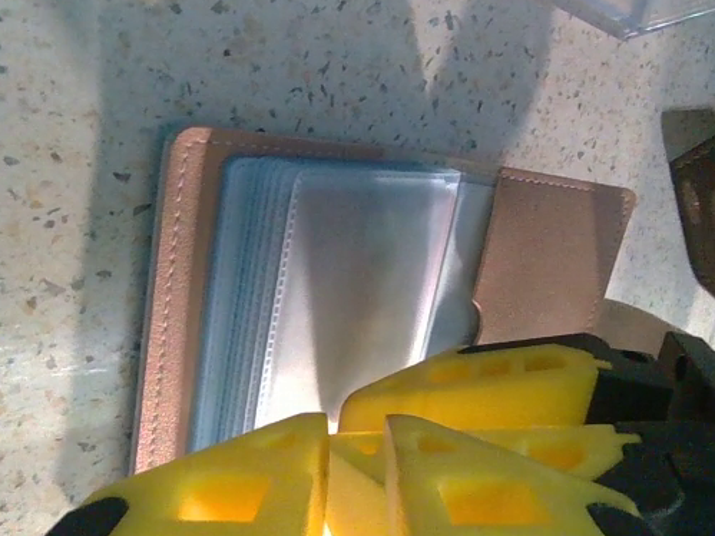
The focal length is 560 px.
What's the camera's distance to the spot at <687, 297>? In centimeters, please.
around 38.1 centimeters
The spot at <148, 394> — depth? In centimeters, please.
around 11.8 centimeters
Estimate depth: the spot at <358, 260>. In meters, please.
around 0.134 meters
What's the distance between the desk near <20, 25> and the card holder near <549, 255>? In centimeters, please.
around 16.0 centimeters
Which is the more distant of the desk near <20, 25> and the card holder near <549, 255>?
the card holder
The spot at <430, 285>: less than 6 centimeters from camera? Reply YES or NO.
NO
